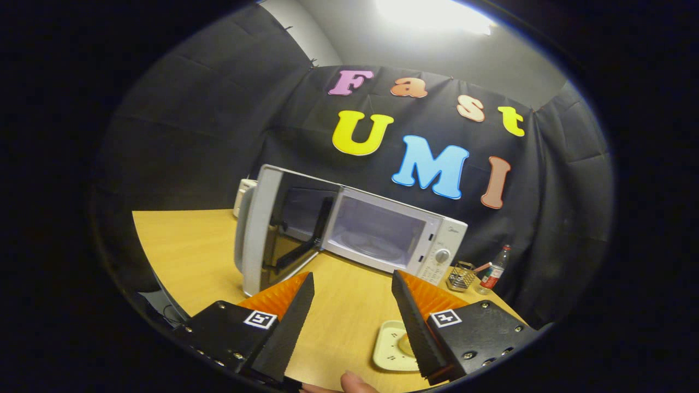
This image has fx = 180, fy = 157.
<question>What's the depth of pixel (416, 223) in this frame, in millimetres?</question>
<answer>466 millimetres</answer>
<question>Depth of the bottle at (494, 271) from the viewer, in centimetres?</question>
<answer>41.1 centimetres</answer>
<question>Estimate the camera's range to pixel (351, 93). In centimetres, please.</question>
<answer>89.3 centimetres</answer>
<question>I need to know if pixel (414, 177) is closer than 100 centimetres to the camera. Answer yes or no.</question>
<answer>Yes</answer>
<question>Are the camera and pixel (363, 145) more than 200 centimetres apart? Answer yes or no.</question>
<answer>No</answer>
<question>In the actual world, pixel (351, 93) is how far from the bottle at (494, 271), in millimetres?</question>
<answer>1231 millimetres</answer>
